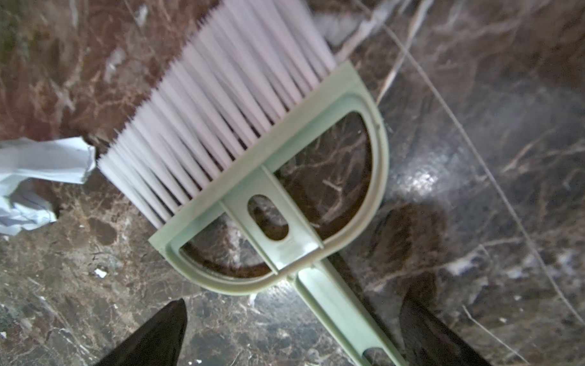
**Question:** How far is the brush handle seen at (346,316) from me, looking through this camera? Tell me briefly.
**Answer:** Maybe 9.8 cm.

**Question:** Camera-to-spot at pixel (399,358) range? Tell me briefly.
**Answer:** Approximately 10.2 cm.

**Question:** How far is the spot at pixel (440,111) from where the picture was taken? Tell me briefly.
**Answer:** About 7.0 cm from the camera.

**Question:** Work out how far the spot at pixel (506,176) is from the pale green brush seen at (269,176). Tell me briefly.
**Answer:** Somewhere around 8.1 cm.

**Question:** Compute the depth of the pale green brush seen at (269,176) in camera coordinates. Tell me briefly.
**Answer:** Roughly 8.6 cm from the viewpoint.

